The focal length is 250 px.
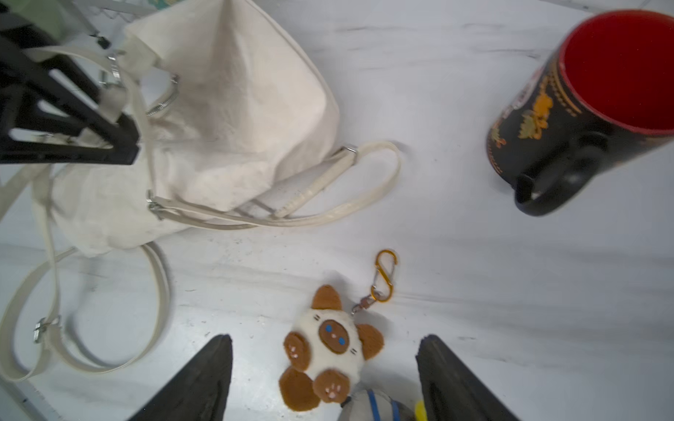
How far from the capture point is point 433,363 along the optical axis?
88 millimetres

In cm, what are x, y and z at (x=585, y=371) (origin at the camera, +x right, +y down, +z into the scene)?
(22.1, 13.4, 23.2)

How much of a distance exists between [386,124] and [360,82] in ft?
0.226

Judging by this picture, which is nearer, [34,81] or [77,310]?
[34,81]

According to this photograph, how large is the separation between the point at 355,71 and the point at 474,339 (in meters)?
0.325

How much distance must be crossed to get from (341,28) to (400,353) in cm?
39.9

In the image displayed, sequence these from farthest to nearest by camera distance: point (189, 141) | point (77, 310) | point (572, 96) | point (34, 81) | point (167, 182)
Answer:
point (77, 310), point (189, 141), point (167, 182), point (572, 96), point (34, 81)

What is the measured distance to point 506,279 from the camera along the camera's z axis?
0.256 metres

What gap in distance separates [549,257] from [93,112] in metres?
0.391

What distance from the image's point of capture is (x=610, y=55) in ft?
0.722

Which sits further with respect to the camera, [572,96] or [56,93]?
[572,96]

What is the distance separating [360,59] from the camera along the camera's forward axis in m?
0.340

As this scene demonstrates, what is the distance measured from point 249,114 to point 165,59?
81 mm

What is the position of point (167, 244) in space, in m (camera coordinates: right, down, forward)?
(-0.206, 0.038, 0.289)

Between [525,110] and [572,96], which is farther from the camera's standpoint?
[525,110]

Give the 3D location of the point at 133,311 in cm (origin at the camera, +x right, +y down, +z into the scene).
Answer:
(-23.3, 10.7, 27.0)

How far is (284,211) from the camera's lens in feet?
0.948

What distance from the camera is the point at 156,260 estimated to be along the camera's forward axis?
282mm

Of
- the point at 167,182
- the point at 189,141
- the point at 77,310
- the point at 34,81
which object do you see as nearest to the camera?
the point at 34,81

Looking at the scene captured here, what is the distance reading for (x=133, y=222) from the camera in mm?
247

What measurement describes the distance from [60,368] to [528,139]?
531 millimetres

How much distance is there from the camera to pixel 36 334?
0.267 m

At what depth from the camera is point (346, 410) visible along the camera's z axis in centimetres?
21.3
